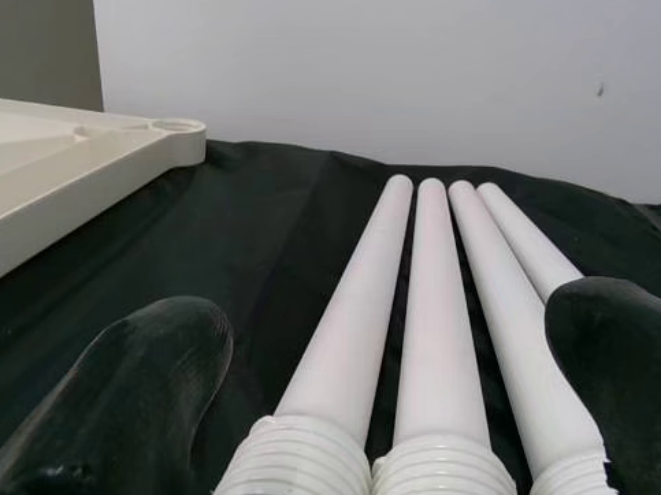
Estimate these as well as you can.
Given pixel (403, 447) and pixel (340, 148), the farther one from the lens is pixel (340, 148).
The front-to-back separation from pixel (641, 300) back to pixel (445, 246) is 265 millimetres.
The front-to-back separation from pixel (301, 367) back to pixel (550, 115) is 349 millimetres.
The camera sees pixel (278, 245) at a depth of 359 millimetres.
Between pixel (445, 246) and pixel (340, 148), the distance is 295 millimetres.
The direct distance between pixel (550, 115) and pixel (403, 447) works out to 495 millimetres.
